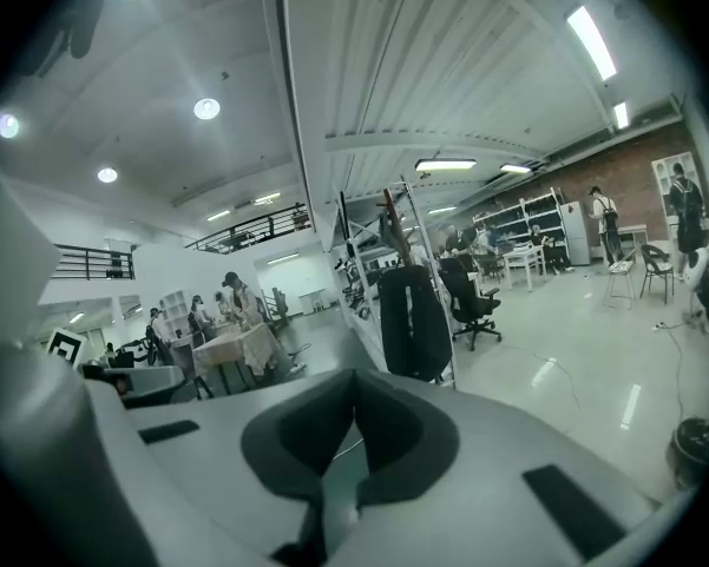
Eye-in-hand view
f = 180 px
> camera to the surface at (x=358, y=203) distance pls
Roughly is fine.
roughly 134 centimetres
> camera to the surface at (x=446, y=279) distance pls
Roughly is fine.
roughly 207 centimetres
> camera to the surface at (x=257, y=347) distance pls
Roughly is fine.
roughly 179 centimetres
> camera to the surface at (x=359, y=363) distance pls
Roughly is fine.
roughly 206 centimetres
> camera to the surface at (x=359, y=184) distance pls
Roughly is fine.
roughly 314 centimetres
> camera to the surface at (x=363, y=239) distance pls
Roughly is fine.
roughly 134 centimetres
